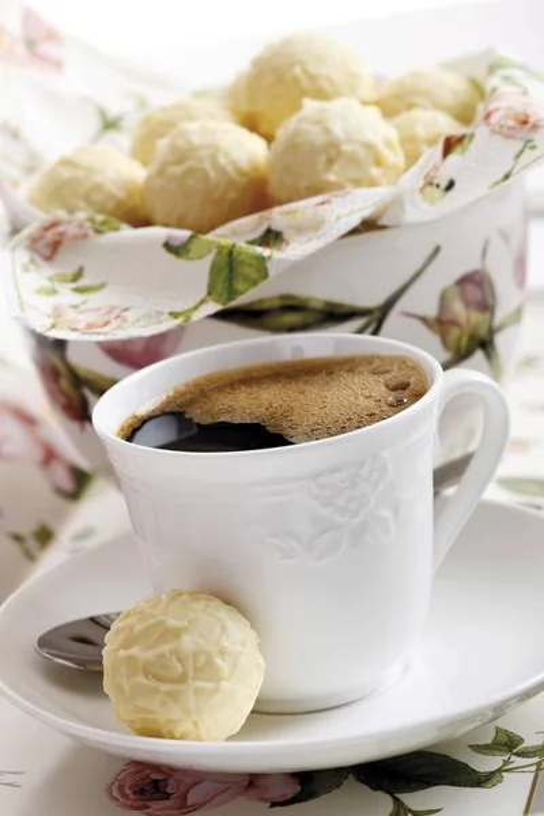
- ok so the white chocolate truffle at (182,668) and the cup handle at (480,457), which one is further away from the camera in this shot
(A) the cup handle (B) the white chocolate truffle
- (A)
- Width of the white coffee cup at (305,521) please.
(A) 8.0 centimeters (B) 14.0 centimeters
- (A)
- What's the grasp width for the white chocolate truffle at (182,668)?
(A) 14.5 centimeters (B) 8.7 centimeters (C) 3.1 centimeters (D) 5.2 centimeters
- (C)
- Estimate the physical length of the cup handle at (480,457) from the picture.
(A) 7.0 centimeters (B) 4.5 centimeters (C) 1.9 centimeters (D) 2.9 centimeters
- (B)
